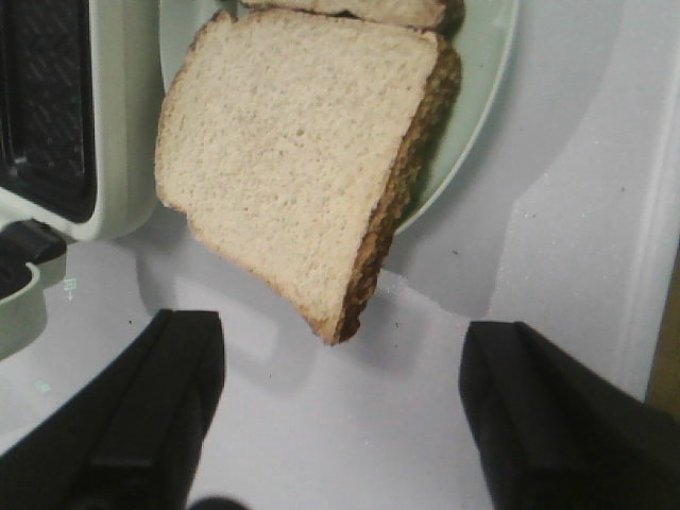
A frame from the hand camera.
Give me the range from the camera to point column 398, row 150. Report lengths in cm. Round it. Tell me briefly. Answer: Point column 398, row 150 lies at roughly 17 centimetres from the camera.
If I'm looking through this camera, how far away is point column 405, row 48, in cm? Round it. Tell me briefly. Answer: Looking through the camera, point column 405, row 48 is about 18 centimetres away.
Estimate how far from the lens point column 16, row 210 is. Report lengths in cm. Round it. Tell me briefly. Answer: Measured from the camera, point column 16, row 210 is 32 centimetres away.
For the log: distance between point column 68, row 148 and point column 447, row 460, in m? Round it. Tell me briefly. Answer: The 3D distance between point column 68, row 148 and point column 447, row 460 comes to 0.24 metres.
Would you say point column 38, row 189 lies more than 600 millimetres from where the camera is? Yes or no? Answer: no
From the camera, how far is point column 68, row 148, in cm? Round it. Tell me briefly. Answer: The range from the camera to point column 68, row 148 is 28 centimetres.
